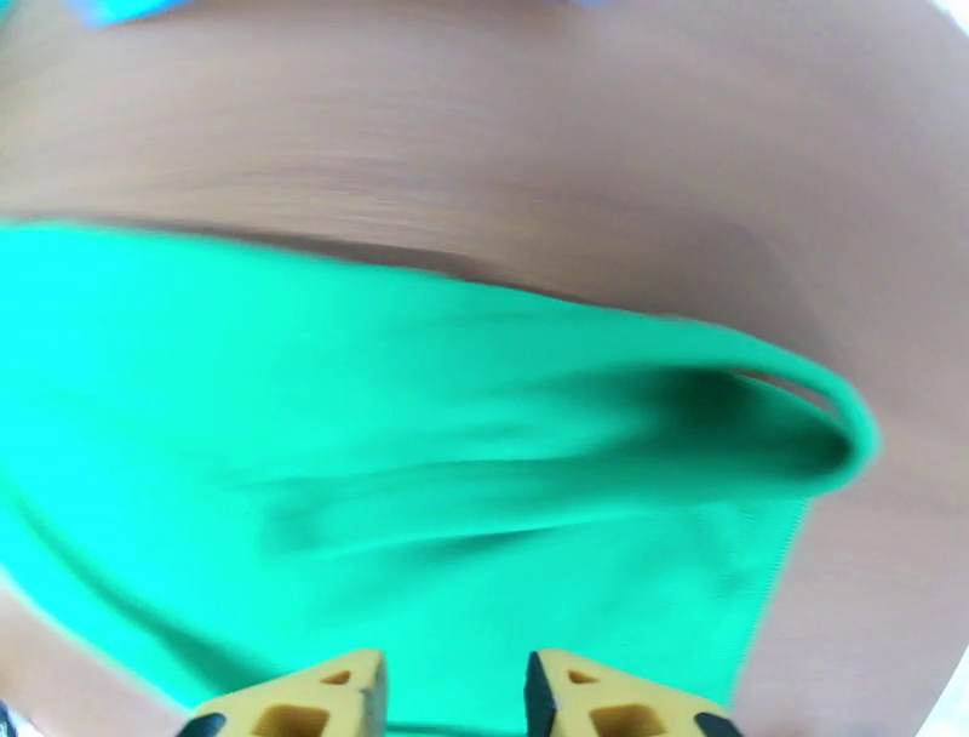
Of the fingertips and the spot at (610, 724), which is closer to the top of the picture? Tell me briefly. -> The fingertips are nearer the top of the picture than the spot at (610, 724).
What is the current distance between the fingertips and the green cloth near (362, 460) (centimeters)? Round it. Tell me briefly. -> The Euclidean distance from the gripper fingertips to the green cloth near (362, 460) is 9 centimetres.
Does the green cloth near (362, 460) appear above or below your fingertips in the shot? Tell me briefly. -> In the shot, the green cloth near (362, 460) is above the fingertips.
